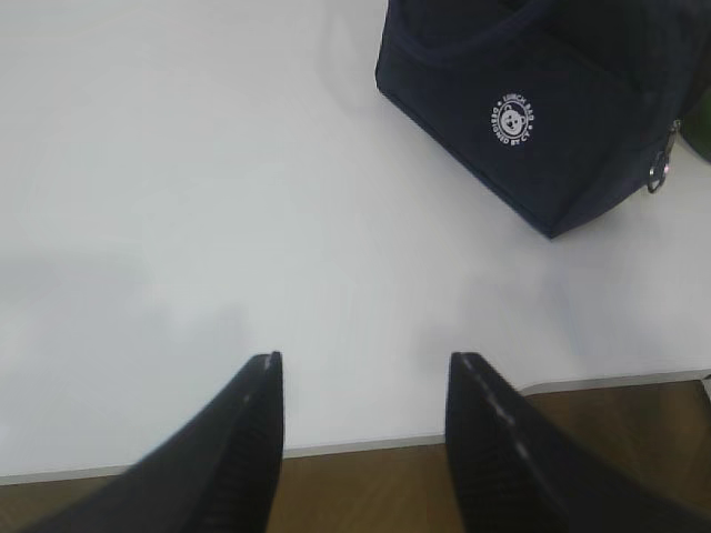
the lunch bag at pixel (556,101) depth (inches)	12.1
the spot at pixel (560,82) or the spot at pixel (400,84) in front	spot at pixel (560,82)
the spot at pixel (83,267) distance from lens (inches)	13.3
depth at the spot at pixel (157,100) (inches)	17.1
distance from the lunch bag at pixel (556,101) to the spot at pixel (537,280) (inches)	4.4
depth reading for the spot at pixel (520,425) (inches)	3.4
